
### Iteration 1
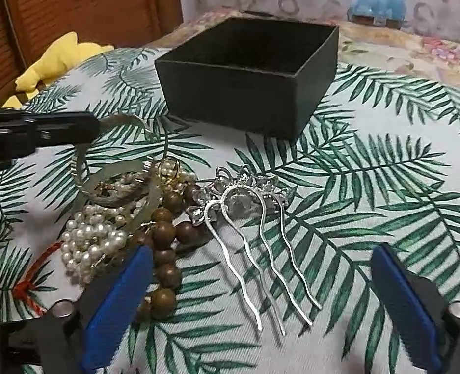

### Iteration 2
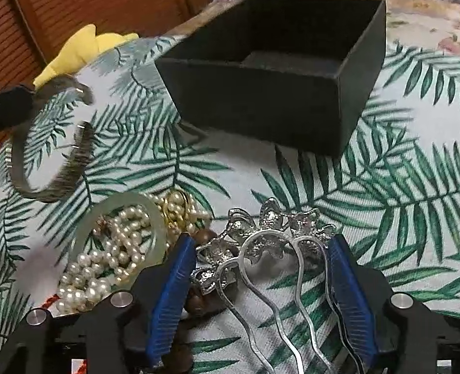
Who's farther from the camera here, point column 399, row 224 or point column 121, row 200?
point column 121, row 200

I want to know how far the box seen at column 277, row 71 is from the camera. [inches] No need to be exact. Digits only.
5

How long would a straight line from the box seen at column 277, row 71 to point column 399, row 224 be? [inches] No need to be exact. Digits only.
4

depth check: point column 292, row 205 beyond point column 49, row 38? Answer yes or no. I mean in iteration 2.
no

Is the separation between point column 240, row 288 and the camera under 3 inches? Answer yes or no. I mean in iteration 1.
no

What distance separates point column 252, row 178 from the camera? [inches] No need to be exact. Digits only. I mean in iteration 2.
7

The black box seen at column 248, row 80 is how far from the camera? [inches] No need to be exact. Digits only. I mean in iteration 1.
8

